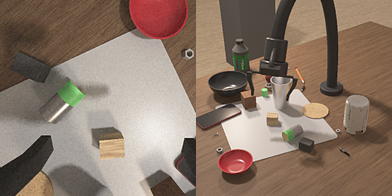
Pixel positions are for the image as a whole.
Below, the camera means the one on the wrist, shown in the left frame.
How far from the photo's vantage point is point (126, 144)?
22.7 centimetres

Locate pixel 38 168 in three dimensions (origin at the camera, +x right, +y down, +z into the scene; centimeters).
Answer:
(-3.6, 4.4, 9.3)

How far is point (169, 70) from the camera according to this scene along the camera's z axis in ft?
0.714

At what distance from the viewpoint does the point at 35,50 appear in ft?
0.760

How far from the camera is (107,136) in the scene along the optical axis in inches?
8.27

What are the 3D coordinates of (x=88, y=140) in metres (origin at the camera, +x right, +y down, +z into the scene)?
(-0.012, 0.072, 0.230)

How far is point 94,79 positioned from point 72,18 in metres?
0.106

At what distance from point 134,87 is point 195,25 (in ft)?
0.532

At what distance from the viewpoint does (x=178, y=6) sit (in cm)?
19.7

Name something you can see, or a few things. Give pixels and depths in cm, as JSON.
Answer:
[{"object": "block", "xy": [112, 145], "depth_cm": 19.7}, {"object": "nut", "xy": [190, 53], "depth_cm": 21.2}, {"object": "bowl", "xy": [158, 8], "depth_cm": 21.1}, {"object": "battery", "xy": [62, 102], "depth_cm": 19.7}]

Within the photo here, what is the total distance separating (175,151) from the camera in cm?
22.2

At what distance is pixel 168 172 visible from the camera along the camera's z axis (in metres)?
0.224

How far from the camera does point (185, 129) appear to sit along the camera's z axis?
0.220 m
